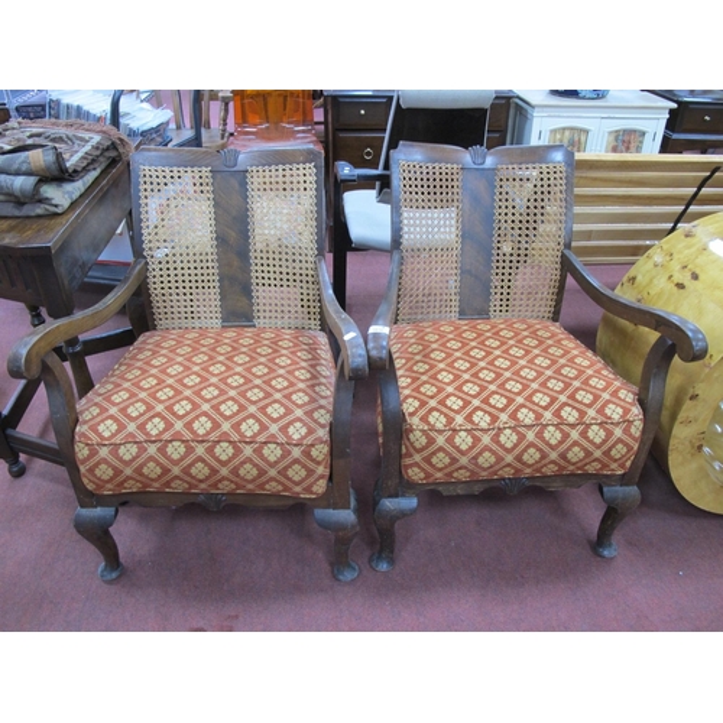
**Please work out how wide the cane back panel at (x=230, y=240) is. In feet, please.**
1.5

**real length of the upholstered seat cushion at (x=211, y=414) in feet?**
1.7

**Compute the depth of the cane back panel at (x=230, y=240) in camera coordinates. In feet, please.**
6.8

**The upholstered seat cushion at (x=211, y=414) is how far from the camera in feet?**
5.7

